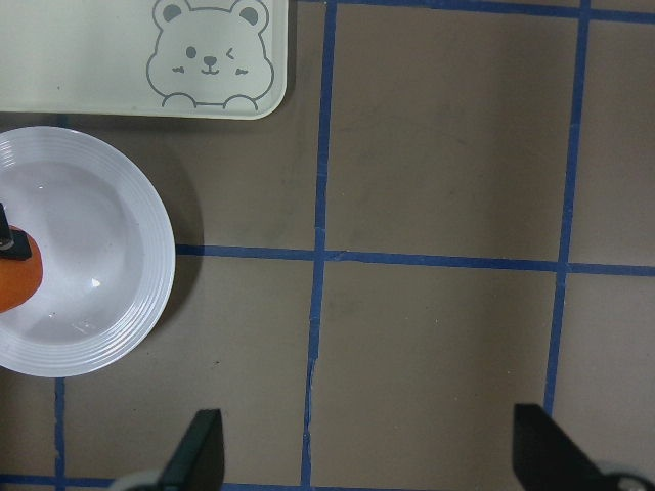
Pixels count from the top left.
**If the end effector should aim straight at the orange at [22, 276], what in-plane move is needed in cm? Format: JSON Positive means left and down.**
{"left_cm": 23.8, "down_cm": -1.8}

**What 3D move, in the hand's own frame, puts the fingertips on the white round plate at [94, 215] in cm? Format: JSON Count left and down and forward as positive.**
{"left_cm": 23.3, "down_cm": -6.0, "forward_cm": 29.0}

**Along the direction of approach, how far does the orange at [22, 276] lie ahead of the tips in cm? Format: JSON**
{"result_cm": 18.9}

